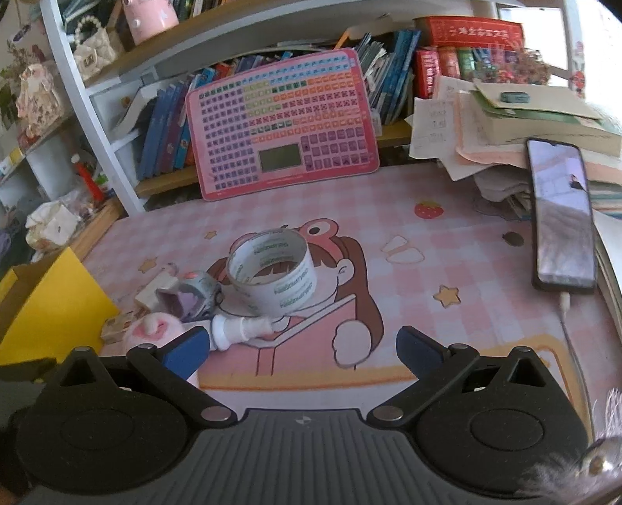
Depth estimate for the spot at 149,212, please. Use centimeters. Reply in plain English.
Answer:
Depth: 56 centimeters.
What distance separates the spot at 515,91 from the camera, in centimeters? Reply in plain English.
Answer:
I'd say 29 centimeters.
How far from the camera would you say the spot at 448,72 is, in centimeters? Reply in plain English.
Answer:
Roughly 45 centimeters from the viewpoint.
